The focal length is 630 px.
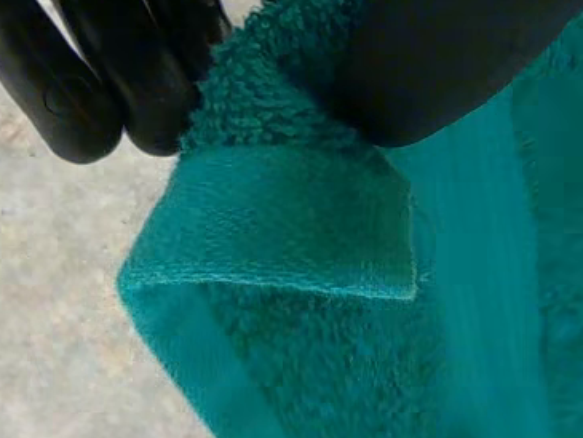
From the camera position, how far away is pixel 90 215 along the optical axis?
639 mm

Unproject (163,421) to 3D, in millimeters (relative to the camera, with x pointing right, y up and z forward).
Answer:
(-140, -219, 693)

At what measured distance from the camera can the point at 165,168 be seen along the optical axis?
664 mm

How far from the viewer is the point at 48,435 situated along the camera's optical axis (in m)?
0.65

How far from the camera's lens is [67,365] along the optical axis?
64.8 cm

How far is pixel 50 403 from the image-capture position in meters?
0.65

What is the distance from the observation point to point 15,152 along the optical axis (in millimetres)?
606

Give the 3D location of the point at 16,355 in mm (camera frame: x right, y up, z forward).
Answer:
(-280, -140, 628)

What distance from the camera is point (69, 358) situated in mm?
648

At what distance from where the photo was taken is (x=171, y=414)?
696 mm

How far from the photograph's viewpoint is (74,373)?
2.136 feet
